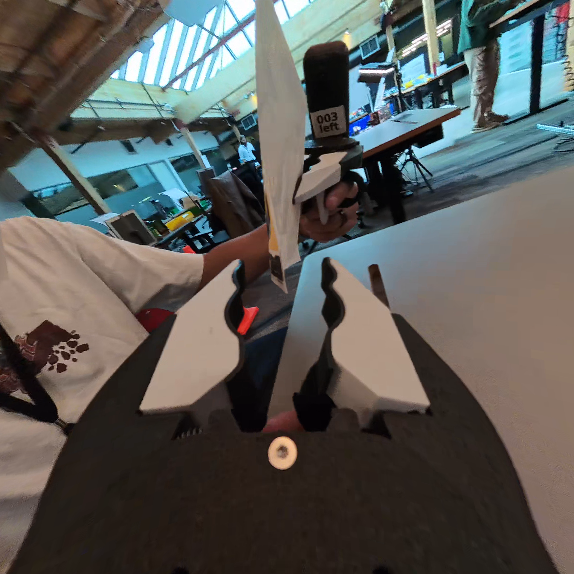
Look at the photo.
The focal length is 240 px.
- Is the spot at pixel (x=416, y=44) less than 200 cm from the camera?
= no
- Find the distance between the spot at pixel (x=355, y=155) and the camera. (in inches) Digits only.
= 9.3
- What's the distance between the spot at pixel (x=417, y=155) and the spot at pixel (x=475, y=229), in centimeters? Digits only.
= 373.3
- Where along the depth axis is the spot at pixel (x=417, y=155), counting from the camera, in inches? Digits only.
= 132.9
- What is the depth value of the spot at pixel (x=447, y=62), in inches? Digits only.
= 182.9
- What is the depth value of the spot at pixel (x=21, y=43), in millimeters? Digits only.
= 3142
